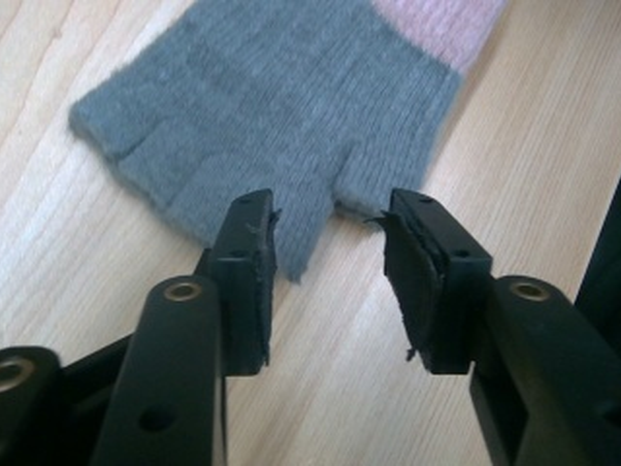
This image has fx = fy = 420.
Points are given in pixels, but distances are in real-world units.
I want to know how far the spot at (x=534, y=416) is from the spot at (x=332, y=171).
approx. 122mm
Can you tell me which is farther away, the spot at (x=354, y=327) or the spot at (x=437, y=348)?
the spot at (x=354, y=327)
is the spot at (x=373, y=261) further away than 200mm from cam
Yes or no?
no
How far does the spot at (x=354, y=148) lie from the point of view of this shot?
approx. 170mm
